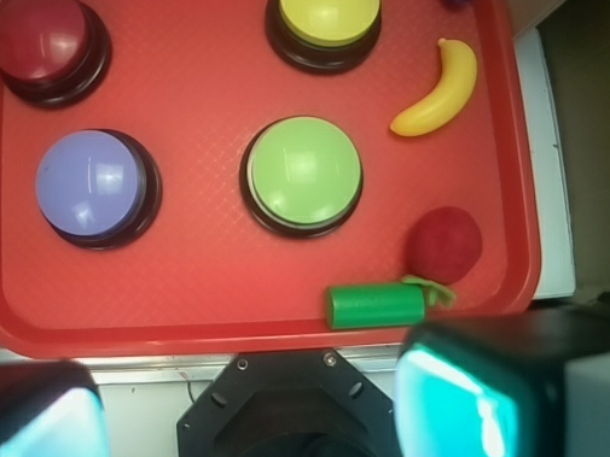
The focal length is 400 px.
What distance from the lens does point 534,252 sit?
29.6 centimetres

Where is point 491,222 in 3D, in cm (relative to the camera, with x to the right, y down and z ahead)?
(13.9, -0.5, 31.0)

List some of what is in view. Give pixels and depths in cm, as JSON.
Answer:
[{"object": "green button", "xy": [305, 170], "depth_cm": 25.9}, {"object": "red button", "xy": [42, 35], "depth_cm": 25.2}, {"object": "red tray", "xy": [203, 308], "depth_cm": 27.9}, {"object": "blue button", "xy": [92, 185], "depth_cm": 24.2}, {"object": "yellow button", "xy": [327, 0], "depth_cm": 27.9}]

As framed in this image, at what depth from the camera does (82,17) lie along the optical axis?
25.9cm

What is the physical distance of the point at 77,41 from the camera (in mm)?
258

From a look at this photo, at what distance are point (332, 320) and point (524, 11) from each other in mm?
262

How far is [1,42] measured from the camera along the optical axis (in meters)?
0.248

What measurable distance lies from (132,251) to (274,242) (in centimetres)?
10.4

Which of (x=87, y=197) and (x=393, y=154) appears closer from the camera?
(x=87, y=197)

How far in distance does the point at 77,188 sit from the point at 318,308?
0.183m

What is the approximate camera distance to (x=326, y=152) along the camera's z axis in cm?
26.2

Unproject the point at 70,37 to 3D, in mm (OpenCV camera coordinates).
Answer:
(-162, -135, 257)

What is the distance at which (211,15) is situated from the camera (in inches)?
11.89

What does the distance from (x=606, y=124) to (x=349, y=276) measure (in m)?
0.210

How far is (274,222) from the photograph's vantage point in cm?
26.5

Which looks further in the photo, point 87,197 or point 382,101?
point 382,101

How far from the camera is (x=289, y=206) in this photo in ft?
0.840
